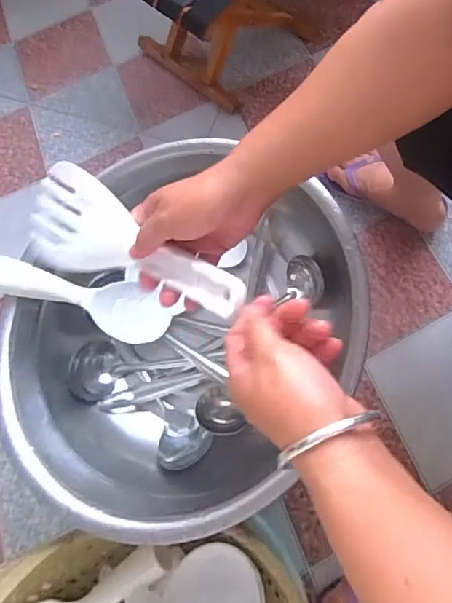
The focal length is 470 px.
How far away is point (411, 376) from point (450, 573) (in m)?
0.594

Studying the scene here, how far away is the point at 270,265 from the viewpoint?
1.945 feet

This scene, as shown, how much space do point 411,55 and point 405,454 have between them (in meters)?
0.617

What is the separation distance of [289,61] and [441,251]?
0.493m

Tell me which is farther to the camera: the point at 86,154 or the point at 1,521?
the point at 86,154

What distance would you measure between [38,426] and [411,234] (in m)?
0.568

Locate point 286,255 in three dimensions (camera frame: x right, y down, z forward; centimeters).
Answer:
(8.0, -6.3, 57.8)

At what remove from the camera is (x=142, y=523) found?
49.4 centimetres

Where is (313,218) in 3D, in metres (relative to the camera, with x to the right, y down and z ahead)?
(0.112, -0.107, 0.561)

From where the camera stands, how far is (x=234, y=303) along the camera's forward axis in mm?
371

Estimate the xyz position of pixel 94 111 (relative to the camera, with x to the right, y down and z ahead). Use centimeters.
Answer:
(-25.8, -39.9, 95.8)

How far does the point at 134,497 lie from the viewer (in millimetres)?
535

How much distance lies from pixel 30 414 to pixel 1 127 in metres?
0.701

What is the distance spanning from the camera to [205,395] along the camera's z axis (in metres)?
0.573

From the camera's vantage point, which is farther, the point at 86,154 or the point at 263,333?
the point at 86,154

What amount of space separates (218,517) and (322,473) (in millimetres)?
214

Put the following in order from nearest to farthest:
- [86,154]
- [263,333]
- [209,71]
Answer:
[263,333], [209,71], [86,154]

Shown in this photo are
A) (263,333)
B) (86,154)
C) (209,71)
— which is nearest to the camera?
(263,333)

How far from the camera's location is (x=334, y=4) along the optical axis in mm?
864

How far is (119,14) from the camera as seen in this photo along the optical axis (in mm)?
936

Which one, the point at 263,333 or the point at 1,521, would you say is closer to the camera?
the point at 263,333

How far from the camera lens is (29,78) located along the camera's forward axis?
1011 mm

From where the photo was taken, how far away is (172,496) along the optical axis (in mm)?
539
